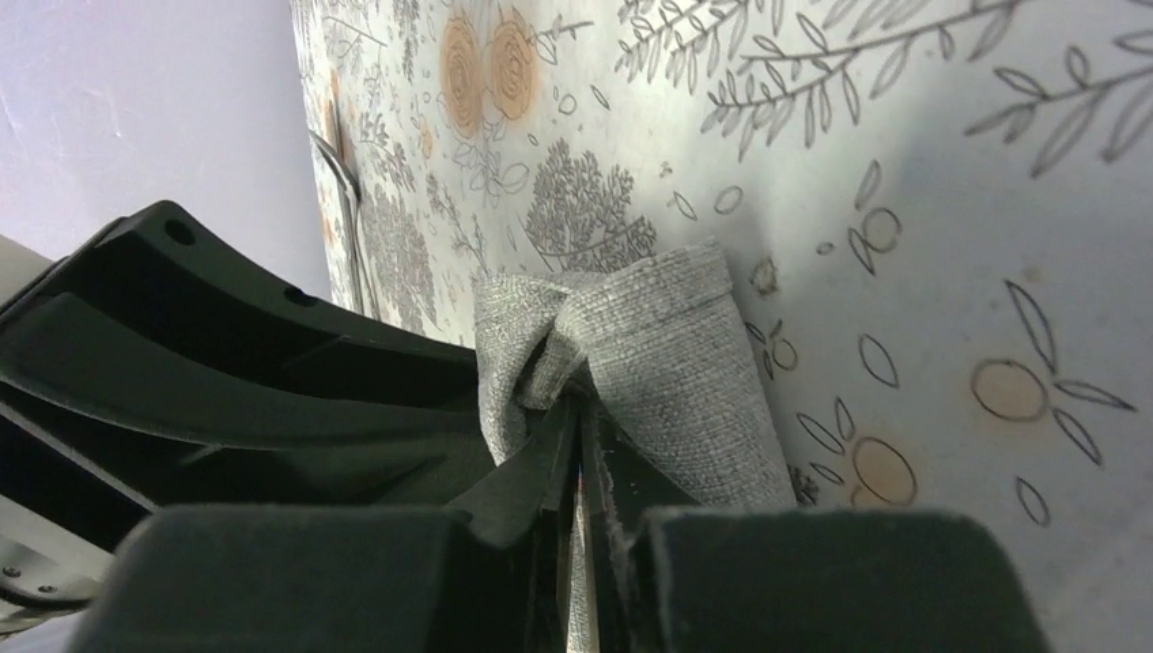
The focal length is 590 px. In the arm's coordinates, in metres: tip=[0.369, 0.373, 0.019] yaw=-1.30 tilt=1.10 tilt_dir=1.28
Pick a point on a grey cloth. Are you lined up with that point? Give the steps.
Grey cloth: at (638, 327)
Spot straight below the gripper: (578, 405)
Error right in the image ≈ 0.033 m
Error up in the image ≈ 0.033 m
Image right, in the arm's axes = (cos(yaw), sin(yaw)) = (cos(-1.30), sin(-1.30)) = (0.267, -0.964)
Image up, in the arm's axes = (-sin(yaw), cos(yaw)) = (0.964, 0.267)
Move = error right × image right + error up × image up = 0.033 × (0.267, -0.964) + 0.033 × (0.964, 0.267) = (0.041, -0.023) m
Goal = tip + move = (0.369, 0.373) + (0.041, -0.023) = (0.410, 0.350) m
Distance to move = √(0.041² + (-0.023)²) = 0.047 m
Lined up (within 0.02 m)? 0.047 ≥ 0.02, so no
